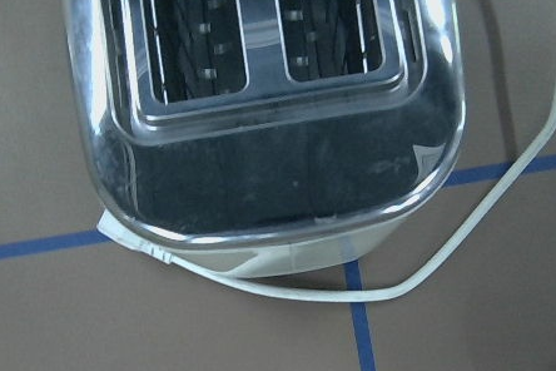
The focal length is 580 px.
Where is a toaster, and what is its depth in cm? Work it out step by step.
Pixel: (271, 107)
Endpoints: (79, 119), (463, 119)
Apparent span = 463 - 79 = 384 px
Actual span ≈ 15.1 cm
Depth = focal length · actual span / apparent span = 580 · 15.1 / 384 = 22.8 cm
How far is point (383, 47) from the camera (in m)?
0.228
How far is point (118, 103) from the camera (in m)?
0.229
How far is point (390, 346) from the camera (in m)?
0.396
